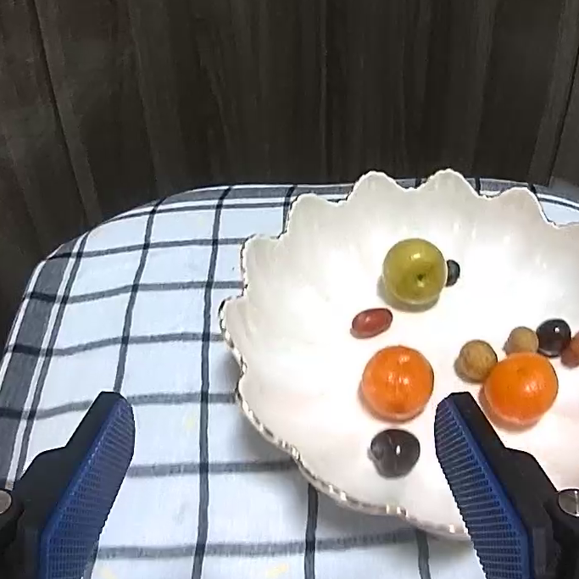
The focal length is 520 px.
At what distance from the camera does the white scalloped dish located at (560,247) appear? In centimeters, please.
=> 35.9 centimeters
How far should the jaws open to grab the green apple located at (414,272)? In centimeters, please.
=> 4.9 centimeters
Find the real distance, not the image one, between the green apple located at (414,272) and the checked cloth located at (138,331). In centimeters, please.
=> 20.5 centimeters
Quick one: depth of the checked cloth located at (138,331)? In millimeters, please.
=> 374 millimeters
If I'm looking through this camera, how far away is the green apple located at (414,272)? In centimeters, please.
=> 35.8 centimeters
